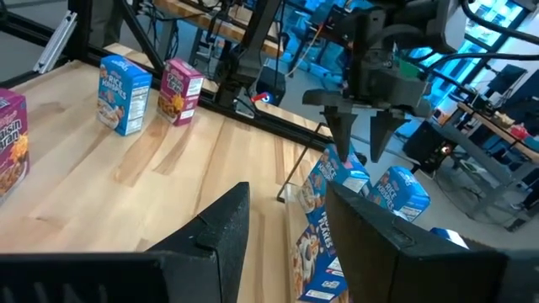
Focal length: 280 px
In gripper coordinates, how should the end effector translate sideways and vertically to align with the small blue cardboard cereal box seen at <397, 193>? right: 192 mm, down: 157 mm
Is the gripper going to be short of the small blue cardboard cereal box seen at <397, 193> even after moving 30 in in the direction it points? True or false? false
